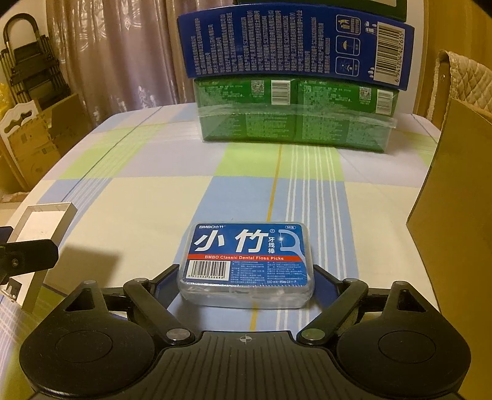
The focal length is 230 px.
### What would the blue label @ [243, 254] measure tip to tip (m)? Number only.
0.075

